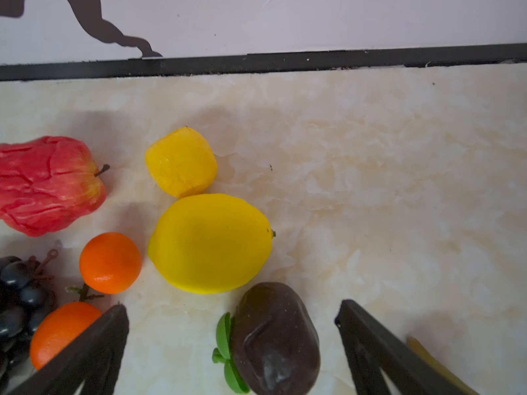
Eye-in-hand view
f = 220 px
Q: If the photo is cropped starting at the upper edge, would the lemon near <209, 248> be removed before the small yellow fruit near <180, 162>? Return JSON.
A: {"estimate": "no"}
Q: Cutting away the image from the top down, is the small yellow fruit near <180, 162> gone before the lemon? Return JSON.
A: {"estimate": "yes"}
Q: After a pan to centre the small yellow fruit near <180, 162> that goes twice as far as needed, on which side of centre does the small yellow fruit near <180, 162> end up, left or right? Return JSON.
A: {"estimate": "right"}
